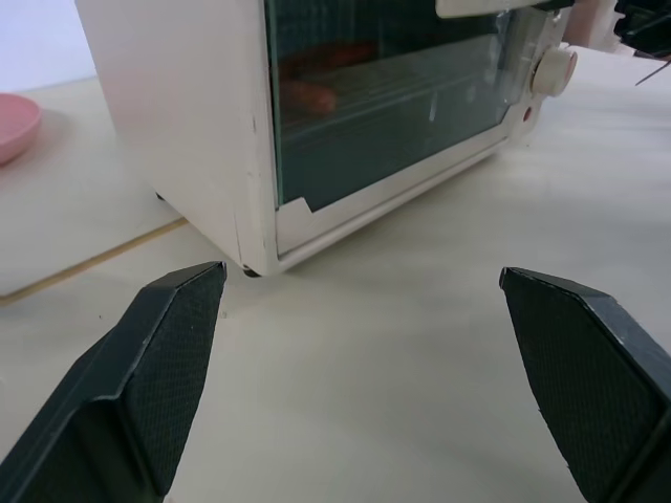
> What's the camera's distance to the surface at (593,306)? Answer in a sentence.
The depth is 7.3cm.
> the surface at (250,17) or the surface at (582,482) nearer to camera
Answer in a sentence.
The surface at (582,482) is nearer.
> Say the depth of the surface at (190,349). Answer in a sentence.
The depth is 7.7cm.
